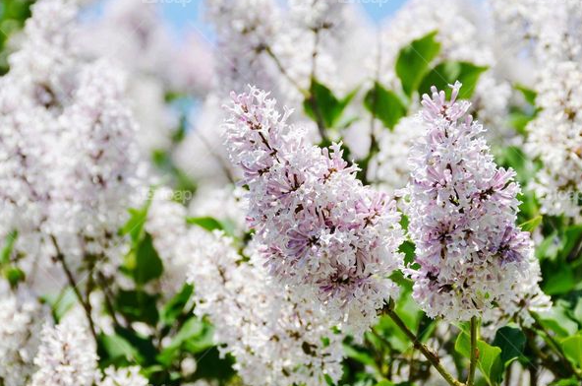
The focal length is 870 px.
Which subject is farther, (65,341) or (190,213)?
(190,213)

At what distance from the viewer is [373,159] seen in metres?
3.35

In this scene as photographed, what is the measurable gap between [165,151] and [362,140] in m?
1.48

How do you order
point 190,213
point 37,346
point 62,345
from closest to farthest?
point 62,345 < point 37,346 < point 190,213

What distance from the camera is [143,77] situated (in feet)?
19.2

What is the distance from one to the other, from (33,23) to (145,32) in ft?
7.83

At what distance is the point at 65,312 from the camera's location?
3.16 meters

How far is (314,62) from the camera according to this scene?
9.87 feet

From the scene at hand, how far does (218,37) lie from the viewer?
303 cm

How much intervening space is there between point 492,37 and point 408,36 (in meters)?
1.44

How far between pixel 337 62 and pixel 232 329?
8.00 ft

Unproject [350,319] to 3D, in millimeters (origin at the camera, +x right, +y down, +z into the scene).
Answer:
(100, 212, 1453)

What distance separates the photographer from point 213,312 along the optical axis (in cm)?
222

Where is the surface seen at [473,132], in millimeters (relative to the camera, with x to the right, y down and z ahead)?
(285, -95, 1351)

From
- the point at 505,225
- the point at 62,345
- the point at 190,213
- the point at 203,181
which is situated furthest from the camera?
the point at 203,181

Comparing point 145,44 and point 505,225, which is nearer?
point 505,225

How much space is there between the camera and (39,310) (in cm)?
287

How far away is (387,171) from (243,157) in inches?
58.8

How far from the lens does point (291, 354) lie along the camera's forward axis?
1985mm

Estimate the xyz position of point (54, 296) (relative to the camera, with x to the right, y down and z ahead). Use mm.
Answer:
(-999, 440, 3746)

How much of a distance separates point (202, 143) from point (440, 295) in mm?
3632

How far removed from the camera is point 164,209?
3.27m

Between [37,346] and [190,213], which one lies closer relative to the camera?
[37,346]
